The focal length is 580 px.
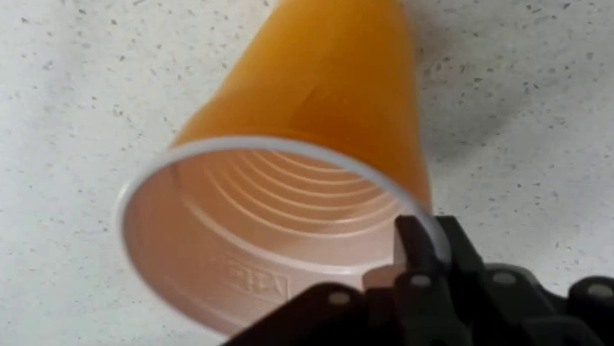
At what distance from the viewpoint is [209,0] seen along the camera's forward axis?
0.24 meters

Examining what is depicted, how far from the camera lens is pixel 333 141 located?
0.13 metres

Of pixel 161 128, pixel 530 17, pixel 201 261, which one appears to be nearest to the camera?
pixel 201 261

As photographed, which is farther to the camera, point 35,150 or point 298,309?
point 35,150

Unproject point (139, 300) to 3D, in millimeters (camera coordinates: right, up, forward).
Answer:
(-113, -86, 393)

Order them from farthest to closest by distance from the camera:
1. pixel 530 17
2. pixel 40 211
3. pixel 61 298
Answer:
pixel 61 298 > pixel 40 211 > pixel 530 17

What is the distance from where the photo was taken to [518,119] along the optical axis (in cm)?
26.0

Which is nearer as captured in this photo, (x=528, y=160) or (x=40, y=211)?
(x=528, y=160)

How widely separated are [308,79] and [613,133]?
17.1cm

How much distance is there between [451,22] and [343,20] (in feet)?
0.20

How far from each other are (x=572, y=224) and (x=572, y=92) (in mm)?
82

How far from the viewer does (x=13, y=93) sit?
288 mm

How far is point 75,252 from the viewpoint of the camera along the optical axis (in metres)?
0.37

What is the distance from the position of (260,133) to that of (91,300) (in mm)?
315

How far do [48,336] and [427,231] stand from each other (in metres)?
0.39

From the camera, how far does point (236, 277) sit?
0.654ft

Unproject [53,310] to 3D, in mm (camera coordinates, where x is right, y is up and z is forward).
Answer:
(-179, -98, 415)

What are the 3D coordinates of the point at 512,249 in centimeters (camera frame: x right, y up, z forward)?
(11.3, -4.2, 31.6)

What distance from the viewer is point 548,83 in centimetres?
24.7

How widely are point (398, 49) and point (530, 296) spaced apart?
0.358ft

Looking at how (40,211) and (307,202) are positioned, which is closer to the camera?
(307,202)

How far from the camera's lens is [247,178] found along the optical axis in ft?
0.68

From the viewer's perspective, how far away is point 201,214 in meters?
0.20
